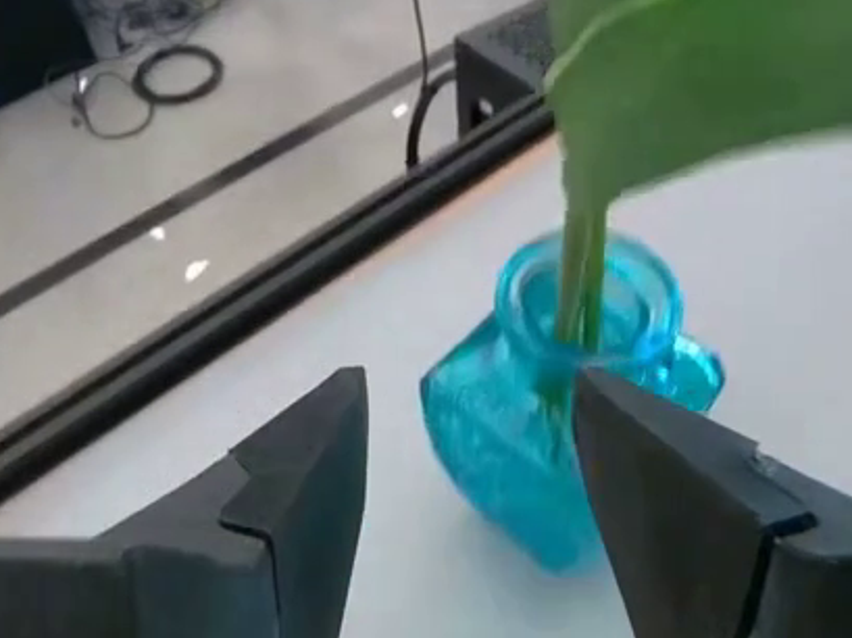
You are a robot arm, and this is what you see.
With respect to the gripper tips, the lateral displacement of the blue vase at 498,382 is 0.015 metres right.
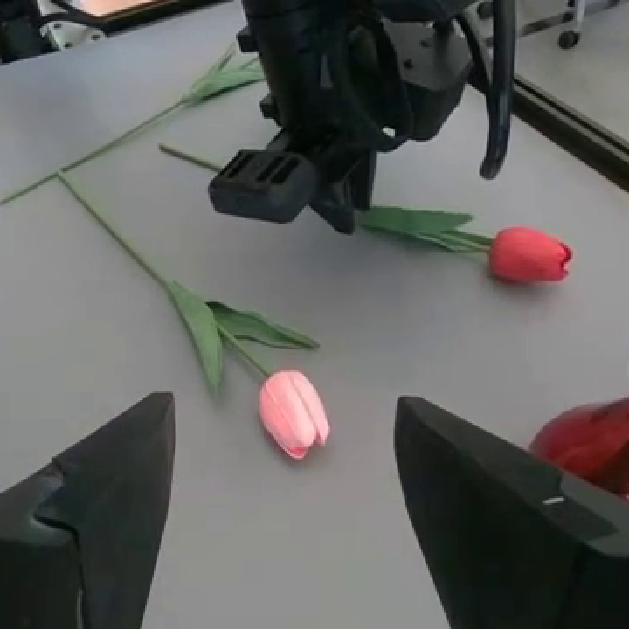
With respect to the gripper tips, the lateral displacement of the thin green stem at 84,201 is 0.135 metres left.
